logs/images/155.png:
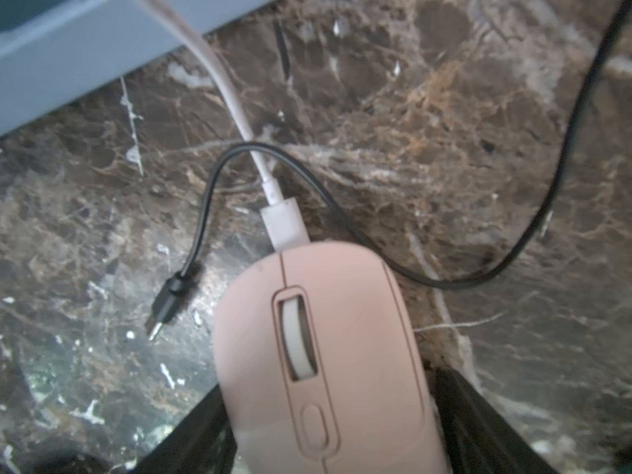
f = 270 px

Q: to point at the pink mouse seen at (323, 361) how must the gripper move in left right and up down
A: 0.2 inches to the left, then 1.2 inches up
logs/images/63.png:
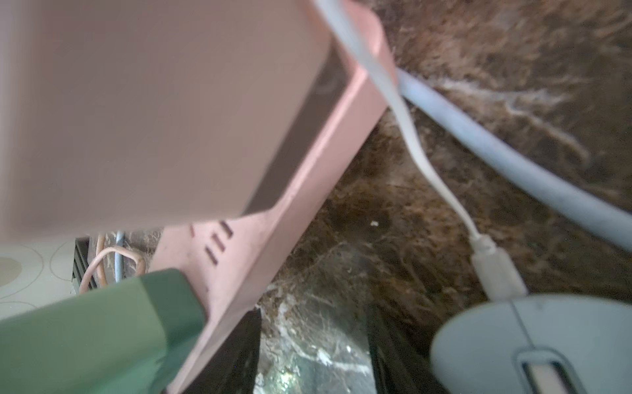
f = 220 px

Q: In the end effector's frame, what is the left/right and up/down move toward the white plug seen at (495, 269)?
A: 2.4 inches to the right, then 1.3 inches up
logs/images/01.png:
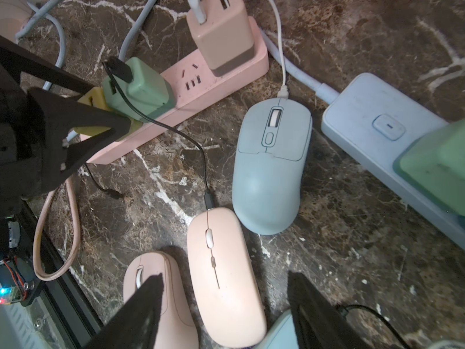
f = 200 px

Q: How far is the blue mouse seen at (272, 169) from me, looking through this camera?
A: Approximately 5.8 inches
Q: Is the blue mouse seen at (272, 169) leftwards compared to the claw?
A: No
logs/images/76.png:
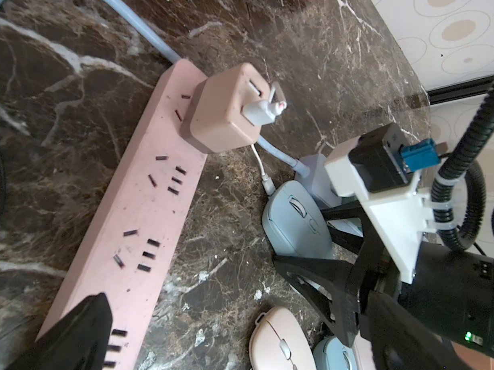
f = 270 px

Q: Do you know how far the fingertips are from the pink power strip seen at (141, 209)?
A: Approximately 3.1 inches
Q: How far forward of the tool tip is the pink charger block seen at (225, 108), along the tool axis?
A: Approximately 3.0 inches
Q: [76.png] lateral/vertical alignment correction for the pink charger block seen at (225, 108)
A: 0.2 inches to the left, then 1.8 inches up
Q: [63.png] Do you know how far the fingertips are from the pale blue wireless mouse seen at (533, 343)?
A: Approximately 2.7 inches
